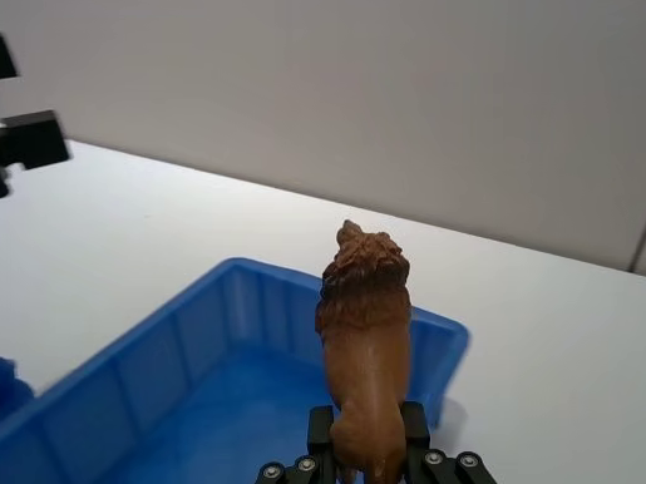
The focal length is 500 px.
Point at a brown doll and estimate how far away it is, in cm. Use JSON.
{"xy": [364, 319], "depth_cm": 16.3}
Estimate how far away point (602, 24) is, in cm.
40.9
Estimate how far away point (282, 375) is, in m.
0.355
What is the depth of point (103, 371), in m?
0.266
